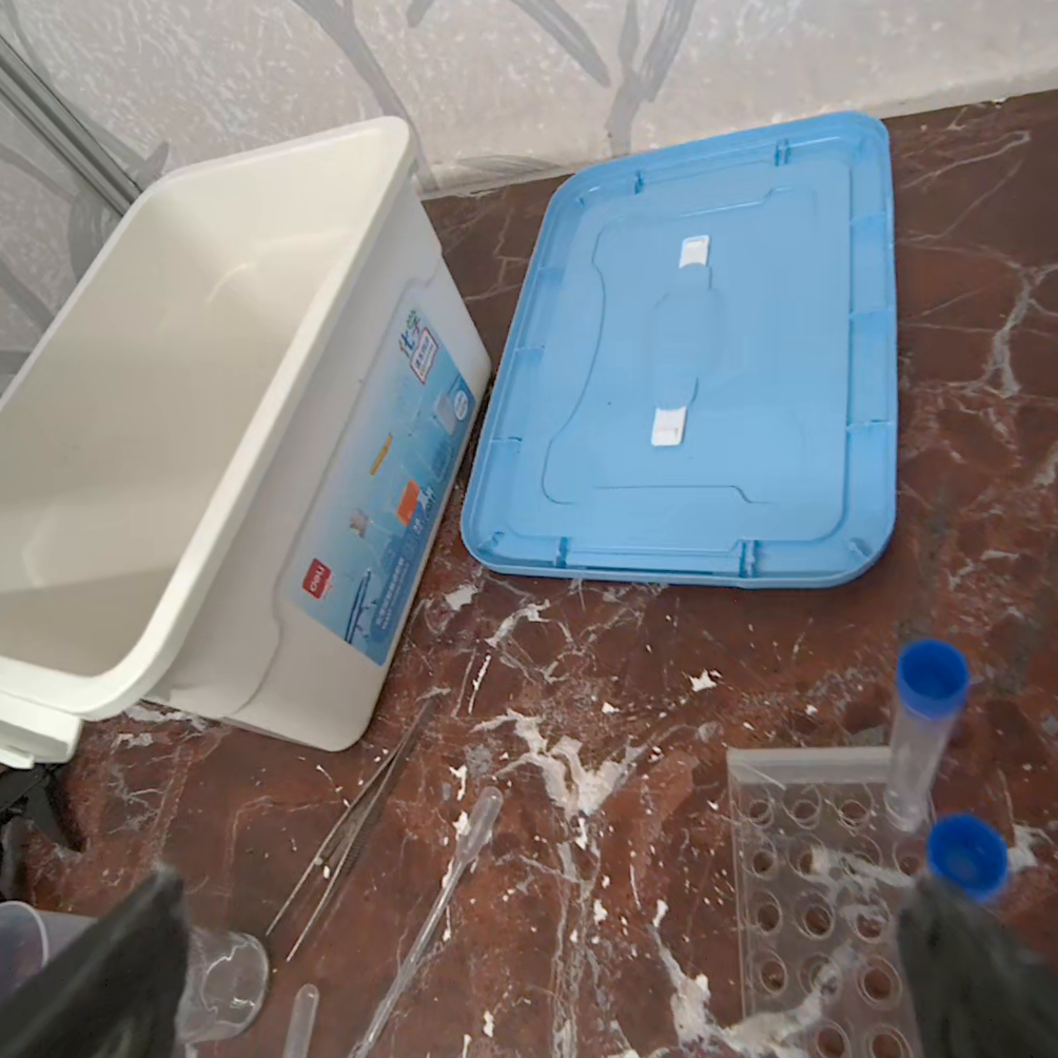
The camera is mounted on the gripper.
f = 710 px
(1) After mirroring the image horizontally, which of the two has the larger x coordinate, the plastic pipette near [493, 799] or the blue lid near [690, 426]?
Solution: the plastic pipette
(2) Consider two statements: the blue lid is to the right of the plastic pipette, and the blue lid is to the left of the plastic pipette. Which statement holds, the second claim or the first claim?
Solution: the first claim
